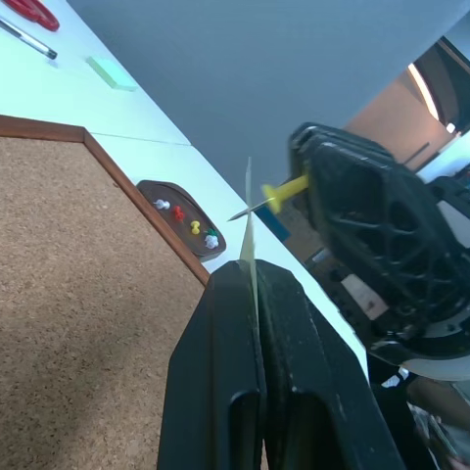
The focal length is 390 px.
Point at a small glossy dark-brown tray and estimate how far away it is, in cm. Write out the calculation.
Pixel: (154, 190)
Edge pixels: (155, 181), (217, 255)
Apparent span = √((217 − 155)² + (255 − 181)²) = 97 px
Actual span ≈ 9.0 cm
Depth = focal length × actual span ÷ apparent span = 390 × 9.0 ÷ 97 = 36.2 cm
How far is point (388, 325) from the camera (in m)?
0.129
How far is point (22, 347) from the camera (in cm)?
14.7
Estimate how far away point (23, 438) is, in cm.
12.6
